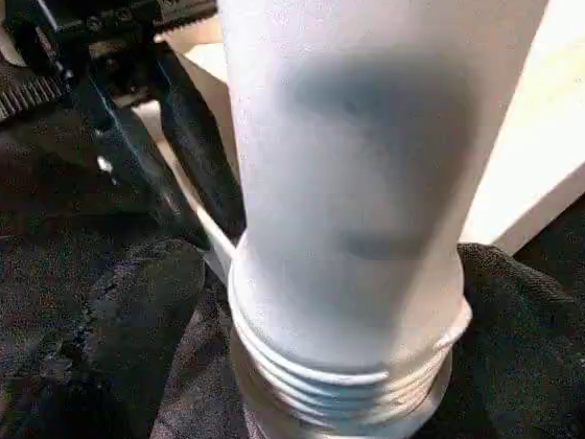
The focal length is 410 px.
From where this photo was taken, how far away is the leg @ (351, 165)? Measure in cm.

5.2cm

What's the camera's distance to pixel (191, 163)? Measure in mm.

168mm

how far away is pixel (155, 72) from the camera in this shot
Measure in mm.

177mm

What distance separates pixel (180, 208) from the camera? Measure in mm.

155mm

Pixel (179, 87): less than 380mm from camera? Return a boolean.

True

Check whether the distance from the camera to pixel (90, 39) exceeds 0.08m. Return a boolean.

True

